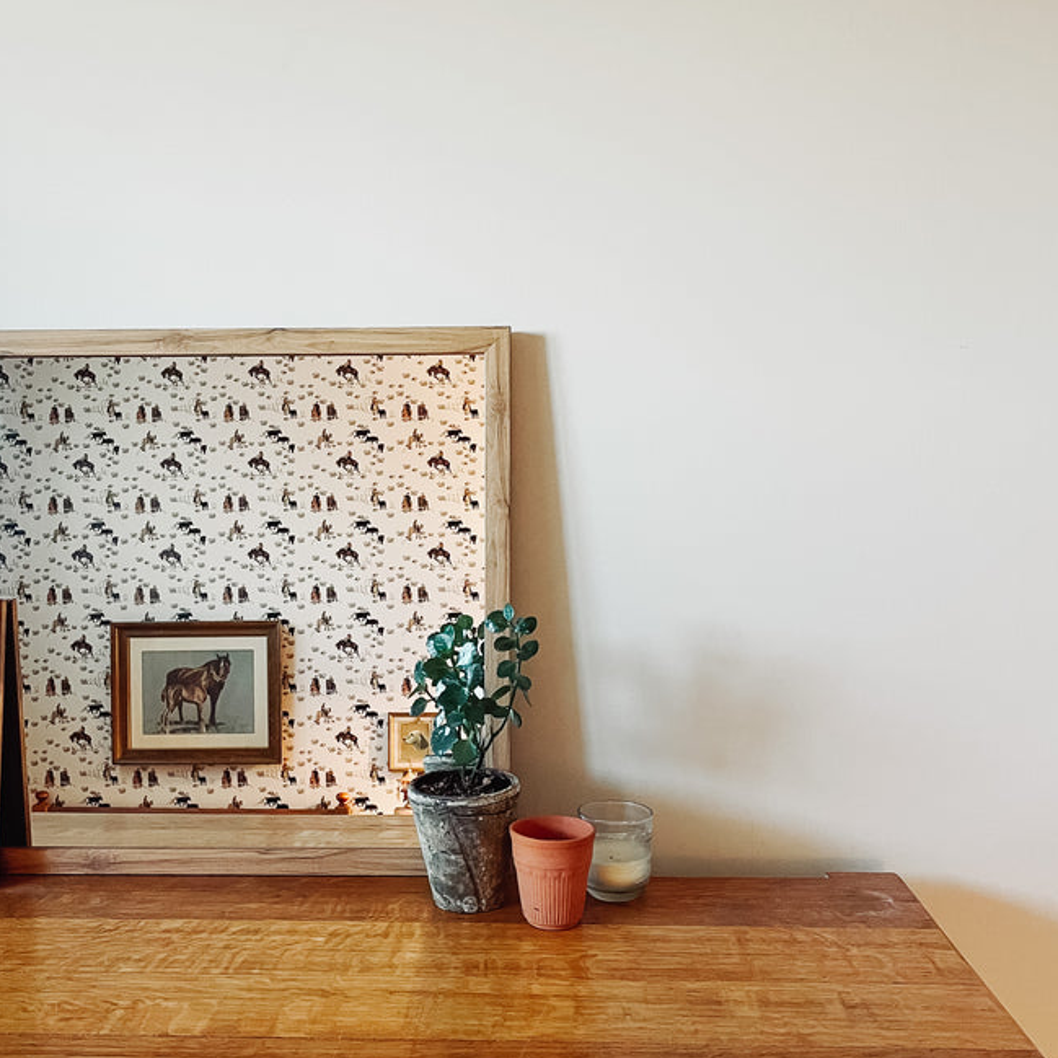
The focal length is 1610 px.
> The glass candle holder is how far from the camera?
The glass candle holder sits about 4.5 feet away.
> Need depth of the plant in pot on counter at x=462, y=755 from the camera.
Close to 4.3 feet.
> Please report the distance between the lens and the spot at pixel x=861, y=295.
Roughly 4.6 feet from the viewpoint.
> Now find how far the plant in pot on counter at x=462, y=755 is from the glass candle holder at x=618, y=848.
About 0.5 feet.
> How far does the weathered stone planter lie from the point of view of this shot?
Depth: 4.3 feet.
